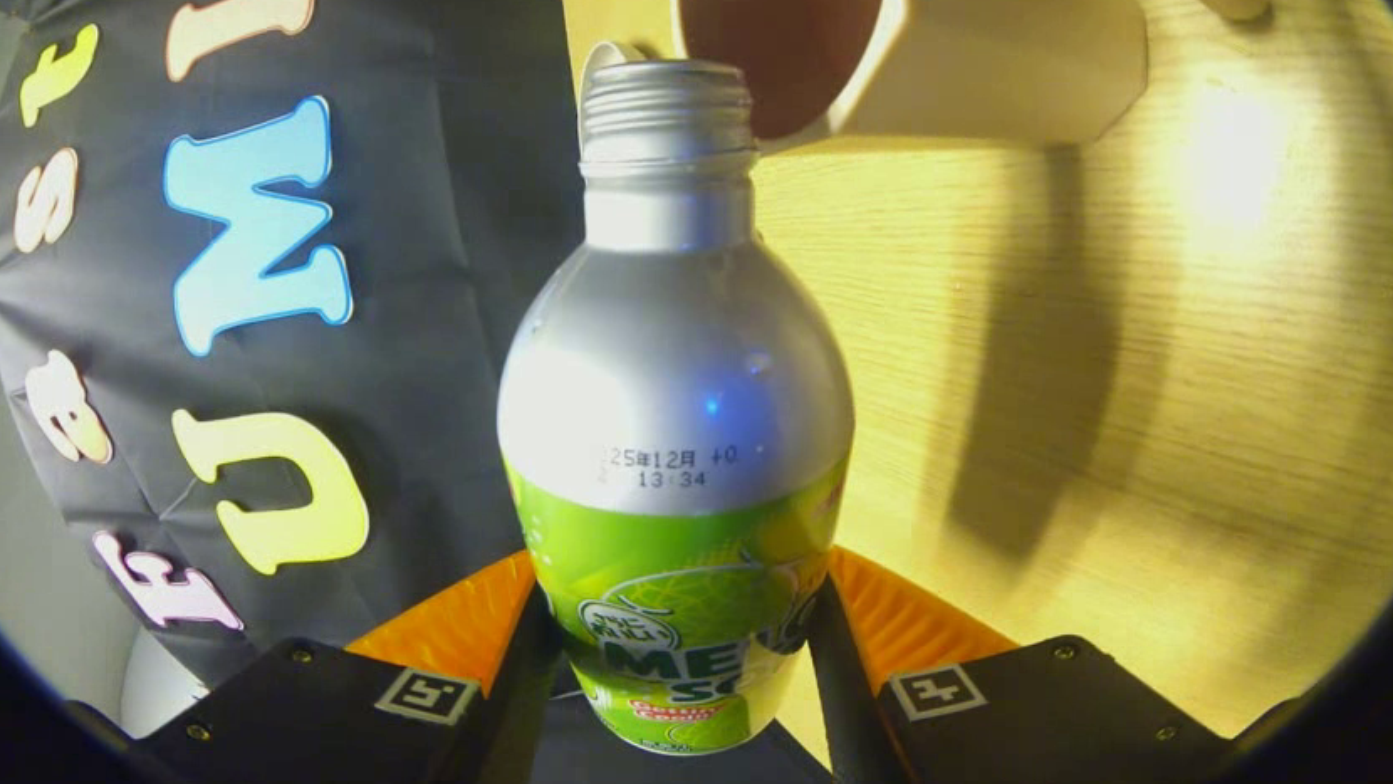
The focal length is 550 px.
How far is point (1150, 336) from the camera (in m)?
0.136
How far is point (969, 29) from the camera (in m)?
0.072
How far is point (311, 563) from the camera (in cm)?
66.0
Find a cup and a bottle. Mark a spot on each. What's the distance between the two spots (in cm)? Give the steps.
Cup: pixel (890, 5), depth ≈ 6.6 cm
Bottle: pixel (673, 388), depth ≈ 7.7 cm
Gap in the image plane ≈ 7.4 cm
Depth gap = 7.7 - 6.6 = 1.1 cm
Distance = √(gap in the image plane² + depth gap²) = √(7.4² + 1.1²) = 7.5 cm
